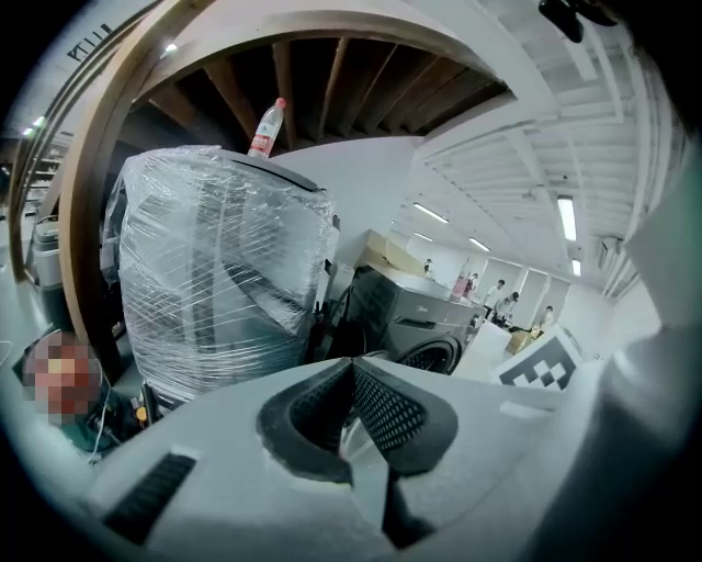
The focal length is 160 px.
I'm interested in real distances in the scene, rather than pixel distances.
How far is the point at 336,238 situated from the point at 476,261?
6.698 meters

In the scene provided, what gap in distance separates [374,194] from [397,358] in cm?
174.3

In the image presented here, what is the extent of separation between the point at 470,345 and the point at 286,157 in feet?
6.885

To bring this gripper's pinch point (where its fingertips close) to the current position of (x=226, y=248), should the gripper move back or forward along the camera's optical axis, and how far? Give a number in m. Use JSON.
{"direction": "forward", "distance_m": 0.216}

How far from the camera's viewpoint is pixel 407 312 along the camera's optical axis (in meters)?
0.560

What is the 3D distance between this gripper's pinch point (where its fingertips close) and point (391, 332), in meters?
0.499

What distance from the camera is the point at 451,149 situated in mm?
1500

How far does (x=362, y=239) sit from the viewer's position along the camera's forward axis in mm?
1950

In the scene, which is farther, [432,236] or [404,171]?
[432,236]

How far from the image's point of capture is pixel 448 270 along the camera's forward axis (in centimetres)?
616.8

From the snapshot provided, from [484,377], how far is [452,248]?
5.326 meters

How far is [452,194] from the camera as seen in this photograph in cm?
298.8

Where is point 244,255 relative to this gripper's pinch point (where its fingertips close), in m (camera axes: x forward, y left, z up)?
(0.241, 0.261, 0.104)

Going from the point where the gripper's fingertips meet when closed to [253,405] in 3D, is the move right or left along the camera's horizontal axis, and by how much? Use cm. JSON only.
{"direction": "left", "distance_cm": 5.0}

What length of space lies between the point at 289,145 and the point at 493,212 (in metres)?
4.005

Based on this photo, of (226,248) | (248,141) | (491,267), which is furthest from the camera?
(491,267)

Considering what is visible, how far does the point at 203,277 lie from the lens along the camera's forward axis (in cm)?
31.5

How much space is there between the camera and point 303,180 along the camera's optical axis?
400mm

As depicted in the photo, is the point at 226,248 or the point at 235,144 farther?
the point at 235,144

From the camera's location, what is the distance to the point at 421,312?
1.874 feet

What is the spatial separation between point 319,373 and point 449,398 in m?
0.069

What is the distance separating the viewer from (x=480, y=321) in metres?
0.689

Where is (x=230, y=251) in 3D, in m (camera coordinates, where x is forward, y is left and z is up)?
(0.333, 0.278, 0.057)

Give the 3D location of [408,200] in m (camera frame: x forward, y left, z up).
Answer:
(4.160, -1.561, 2.081)

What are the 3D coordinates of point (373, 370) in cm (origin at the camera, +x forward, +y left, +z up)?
(9.1, -1.3, -5.6)

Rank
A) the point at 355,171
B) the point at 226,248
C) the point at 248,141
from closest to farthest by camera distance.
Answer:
the point at 226,248
the point at 248,141
the point at 355,171

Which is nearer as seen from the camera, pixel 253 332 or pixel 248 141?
pixel 253 332
